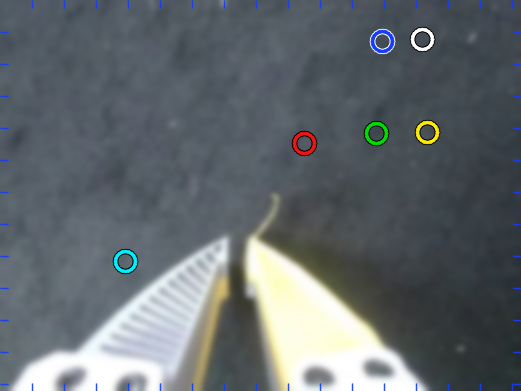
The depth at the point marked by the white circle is 14.1 cm.
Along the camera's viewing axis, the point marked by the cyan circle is 14.6 cm out.
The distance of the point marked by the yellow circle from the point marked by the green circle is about 1.8 cm.
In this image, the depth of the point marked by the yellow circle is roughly 13.7 cm.
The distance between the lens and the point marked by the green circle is 13.9 cm.
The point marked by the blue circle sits 14.2 cm from the camera.
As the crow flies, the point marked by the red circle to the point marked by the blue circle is 4.9 cm.
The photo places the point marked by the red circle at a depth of 14.3 cm.
